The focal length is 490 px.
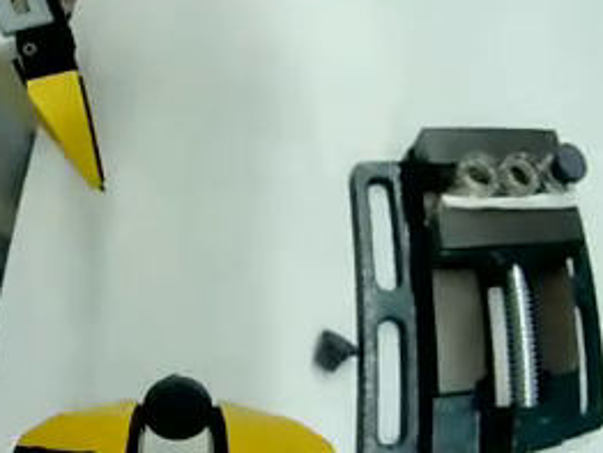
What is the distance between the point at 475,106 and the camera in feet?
0.94

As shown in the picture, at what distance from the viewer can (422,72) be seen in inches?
11.58

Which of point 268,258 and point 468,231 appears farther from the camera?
point 268,258

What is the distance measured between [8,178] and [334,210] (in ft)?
0.64

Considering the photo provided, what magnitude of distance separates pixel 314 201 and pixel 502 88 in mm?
153

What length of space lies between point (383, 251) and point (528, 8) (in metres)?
0.24

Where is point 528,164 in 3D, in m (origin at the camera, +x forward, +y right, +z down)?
(0.213, 0.109, -0.025)

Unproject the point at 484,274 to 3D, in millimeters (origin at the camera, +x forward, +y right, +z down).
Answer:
(215, 86, 23)

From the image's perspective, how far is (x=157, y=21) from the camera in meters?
0.30

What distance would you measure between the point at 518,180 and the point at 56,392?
0.782 ft

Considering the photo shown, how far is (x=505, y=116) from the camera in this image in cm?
28.5

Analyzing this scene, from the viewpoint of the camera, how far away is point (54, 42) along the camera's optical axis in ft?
0.52

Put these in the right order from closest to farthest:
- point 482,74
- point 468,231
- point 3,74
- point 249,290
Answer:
point 468,231 < point 249,290 < point 482,74 < point 3,74

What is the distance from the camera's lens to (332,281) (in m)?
0.24

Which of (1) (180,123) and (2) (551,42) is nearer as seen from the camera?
(1) (180,123)

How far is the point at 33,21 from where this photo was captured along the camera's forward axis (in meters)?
0.15

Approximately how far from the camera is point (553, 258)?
0.703ft
